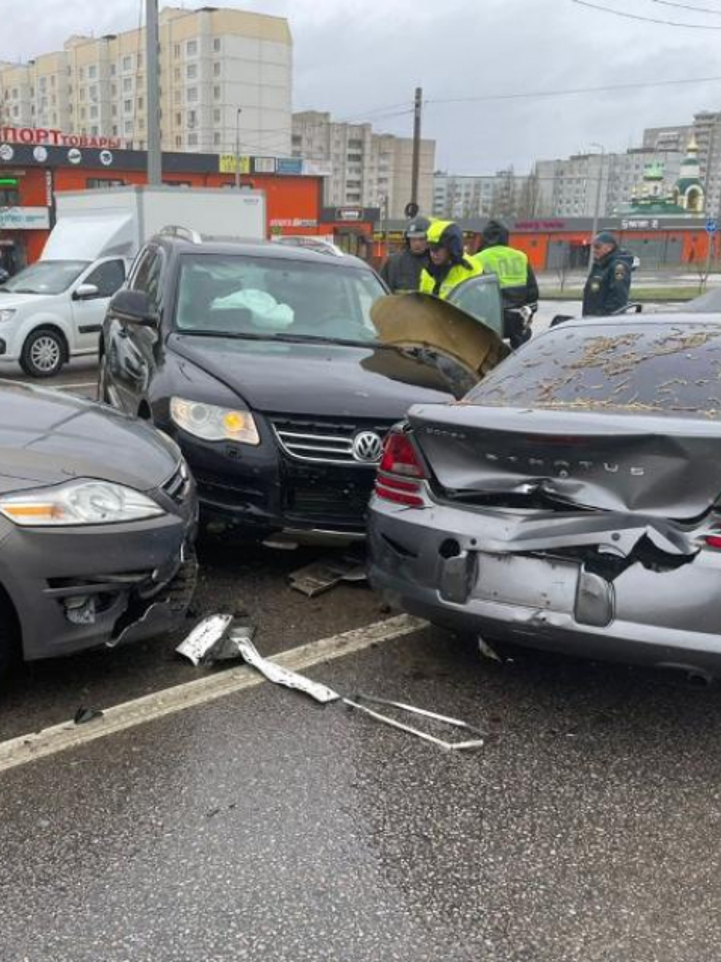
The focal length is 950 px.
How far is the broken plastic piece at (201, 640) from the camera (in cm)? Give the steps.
Edge pixels: (231, 614), (190, 663)
Actual size ≈ 27.2 cm
Size in pixels = sqrt((231 - 190)^2 + (663 - 614)^2) = 64 px
Distance from the camera = focal length * actual size / size in pixels = 950 * 27.2 / 64 = 403.8 cm
